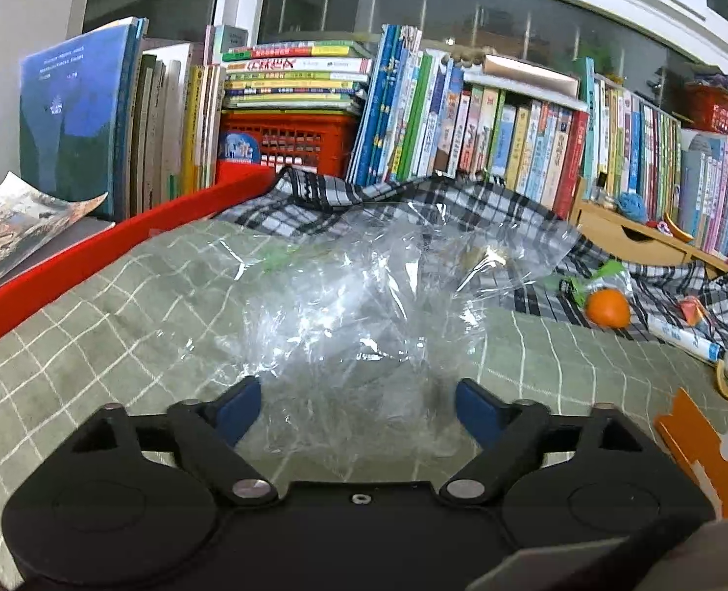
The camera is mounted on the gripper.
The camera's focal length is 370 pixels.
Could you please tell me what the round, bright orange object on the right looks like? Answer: It looks like an orange or a similar citrus fruit.
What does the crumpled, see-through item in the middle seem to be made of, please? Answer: Clear, thin plastic
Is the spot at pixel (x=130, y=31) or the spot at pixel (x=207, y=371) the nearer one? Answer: the spot at pixel (x=207, y=371)
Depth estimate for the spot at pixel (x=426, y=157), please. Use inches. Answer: 21.2 inches
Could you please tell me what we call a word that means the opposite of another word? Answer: An antonym
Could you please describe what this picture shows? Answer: A black gripper with blue pads is in front of a crumpled clear plastic bag on a green checked cloth, with rows of books, a black and white plaid cloth and a small orange fruit behind it.
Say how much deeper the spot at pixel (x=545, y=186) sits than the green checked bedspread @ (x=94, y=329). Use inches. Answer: 12.5 inches
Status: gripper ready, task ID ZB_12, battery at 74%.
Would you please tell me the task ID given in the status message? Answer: The task ID is ZB_12.
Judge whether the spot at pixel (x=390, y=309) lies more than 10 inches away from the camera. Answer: nope
